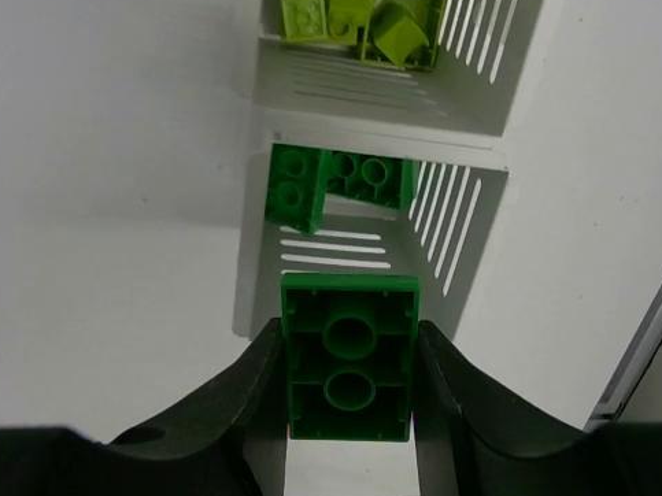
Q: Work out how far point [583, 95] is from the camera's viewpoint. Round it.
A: Around 26 centimetres.
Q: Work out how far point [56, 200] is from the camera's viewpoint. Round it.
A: Around 27 centimetres.
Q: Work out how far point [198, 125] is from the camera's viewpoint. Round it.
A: Around 26 centimetres.
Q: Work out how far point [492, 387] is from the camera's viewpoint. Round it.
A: Around 9 centimetres.
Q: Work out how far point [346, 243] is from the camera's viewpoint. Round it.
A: Around 26 centimetres.
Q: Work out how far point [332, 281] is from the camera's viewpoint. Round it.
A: Around 13 centimetres.
